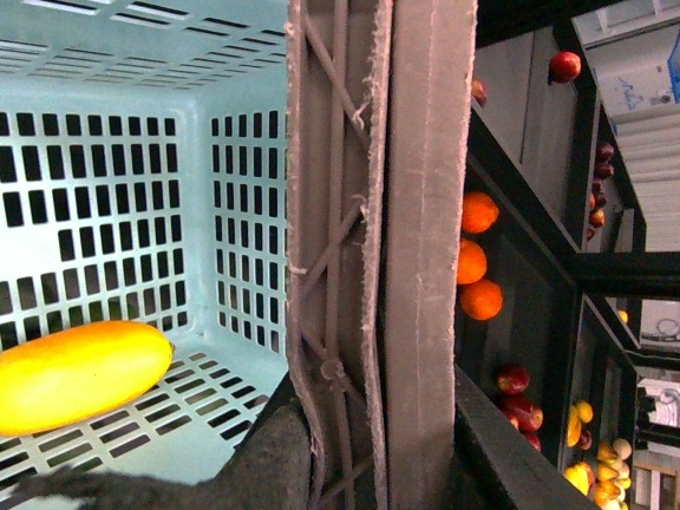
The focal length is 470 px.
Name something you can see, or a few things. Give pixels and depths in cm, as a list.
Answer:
- yellow mango (65,374): 27.7 cm

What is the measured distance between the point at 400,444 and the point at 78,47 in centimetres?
23.5

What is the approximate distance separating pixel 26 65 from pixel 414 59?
0.25 m

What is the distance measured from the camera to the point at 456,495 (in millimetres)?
73

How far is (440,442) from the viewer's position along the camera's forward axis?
0.246ft

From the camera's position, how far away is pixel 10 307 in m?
0.29

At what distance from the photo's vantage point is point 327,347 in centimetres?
8.0

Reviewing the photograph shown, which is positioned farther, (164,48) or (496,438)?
(164,48)

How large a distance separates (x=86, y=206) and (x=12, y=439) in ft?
0.50

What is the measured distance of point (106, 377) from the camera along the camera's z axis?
292mm

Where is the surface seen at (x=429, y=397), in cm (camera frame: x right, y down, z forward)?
(1.4, 2.3, 7.5)

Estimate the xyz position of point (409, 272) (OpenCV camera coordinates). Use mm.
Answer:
(11, 3, 74)

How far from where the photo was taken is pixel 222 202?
0.36 meters

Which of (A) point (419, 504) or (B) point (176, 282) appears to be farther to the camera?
(B) point (176, 282)

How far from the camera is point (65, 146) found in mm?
301

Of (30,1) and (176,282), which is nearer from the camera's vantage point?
(30,1)

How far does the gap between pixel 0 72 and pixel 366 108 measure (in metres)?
0.27

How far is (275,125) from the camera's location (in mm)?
299
